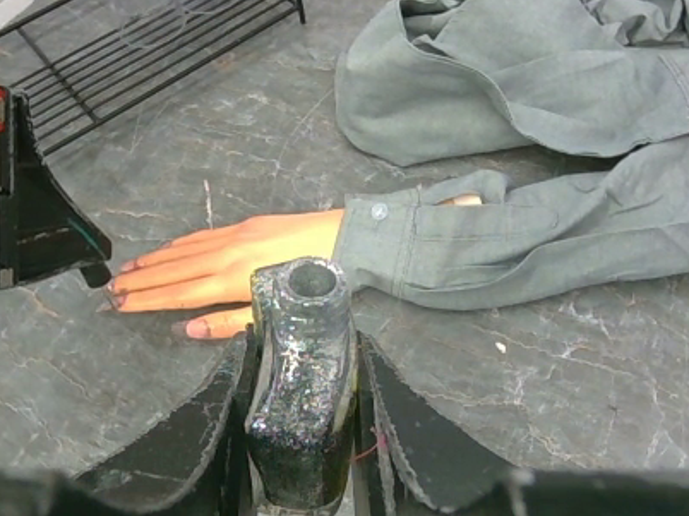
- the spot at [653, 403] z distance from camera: 0.396 metres.
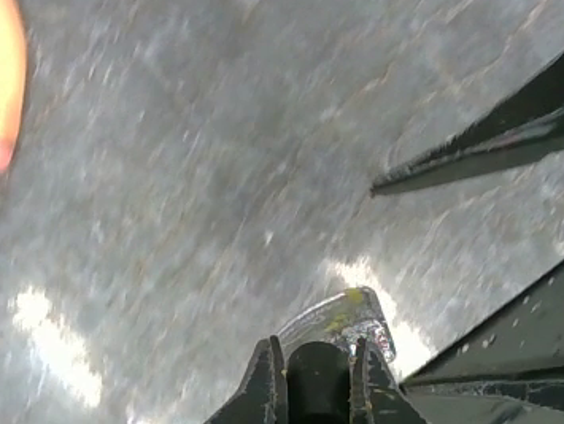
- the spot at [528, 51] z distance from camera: 0.403 metres.
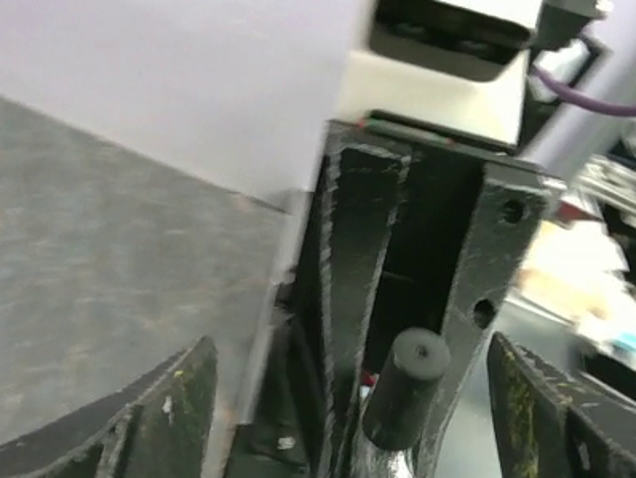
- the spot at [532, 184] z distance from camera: 0.182 metres.
